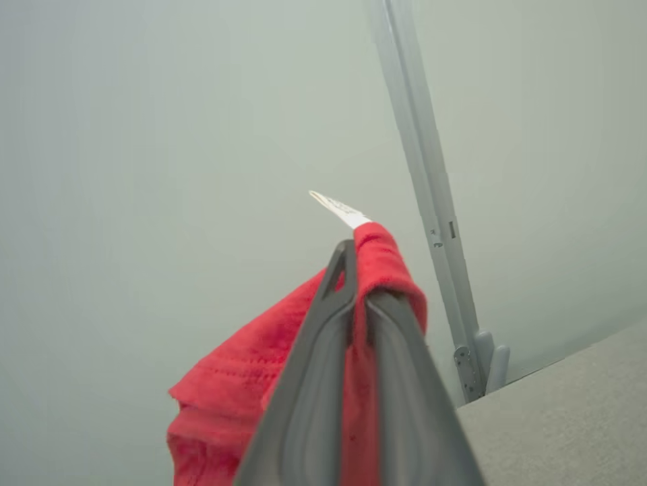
Estimate how far from the lens the spot at pixel (118, 447) is. (Unit: centimetres)
61.5 cm
Estimate how far from the lens the spot at pixel (220, 278) is. (Unit: centimetres)
55.4 cm
Estimate how far from the lens the spot at pixel (604, 253) is. (Unit: centimetres)
61.9 cm
